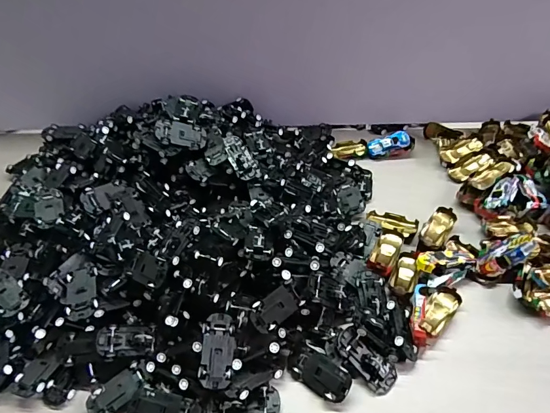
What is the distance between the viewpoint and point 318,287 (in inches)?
15.25

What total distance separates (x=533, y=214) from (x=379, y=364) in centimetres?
28.6

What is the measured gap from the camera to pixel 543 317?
392 millimetres

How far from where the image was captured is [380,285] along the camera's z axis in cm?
42.2

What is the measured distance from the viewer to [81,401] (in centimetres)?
37.5

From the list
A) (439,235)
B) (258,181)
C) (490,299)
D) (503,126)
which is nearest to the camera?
(490,299)

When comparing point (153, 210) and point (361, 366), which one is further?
point (153, 210)

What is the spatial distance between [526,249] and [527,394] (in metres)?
0.144

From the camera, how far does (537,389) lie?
36.0 cm

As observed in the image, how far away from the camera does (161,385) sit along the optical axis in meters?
0.368

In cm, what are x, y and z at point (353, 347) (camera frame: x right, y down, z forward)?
(7.6, 13.6, 37.2)

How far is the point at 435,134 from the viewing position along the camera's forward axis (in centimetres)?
59.1

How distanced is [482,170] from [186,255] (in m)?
0.412

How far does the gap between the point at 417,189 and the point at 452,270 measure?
0.482 feet

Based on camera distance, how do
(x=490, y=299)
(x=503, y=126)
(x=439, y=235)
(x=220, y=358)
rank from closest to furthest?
(x=220, y=358) < (x=490, y=299) < (x=439, y=235) < (x=503, y=126)

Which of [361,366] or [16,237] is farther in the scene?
[16,237]

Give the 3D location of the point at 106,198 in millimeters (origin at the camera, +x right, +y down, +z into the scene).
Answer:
(-206, -9, 469)

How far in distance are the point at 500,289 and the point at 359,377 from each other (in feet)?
0.610

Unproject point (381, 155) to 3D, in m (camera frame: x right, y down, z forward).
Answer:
(0.159, -0.077, 0.574)

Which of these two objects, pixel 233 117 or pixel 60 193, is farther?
pixel 233 117

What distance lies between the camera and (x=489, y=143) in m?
0.549

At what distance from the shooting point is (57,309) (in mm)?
406

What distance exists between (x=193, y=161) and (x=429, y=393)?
1.211 feet
